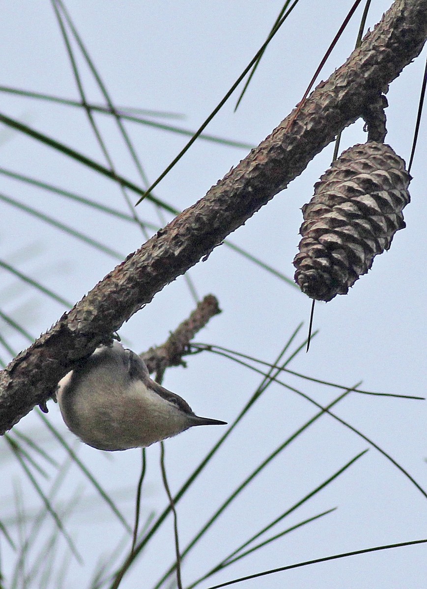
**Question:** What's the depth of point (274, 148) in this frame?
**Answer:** 43.5 cm

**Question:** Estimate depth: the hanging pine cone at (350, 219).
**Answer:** 41.9 cm

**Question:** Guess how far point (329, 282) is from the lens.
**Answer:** 41.5 cm

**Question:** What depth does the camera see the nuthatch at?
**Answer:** 53.1 cm

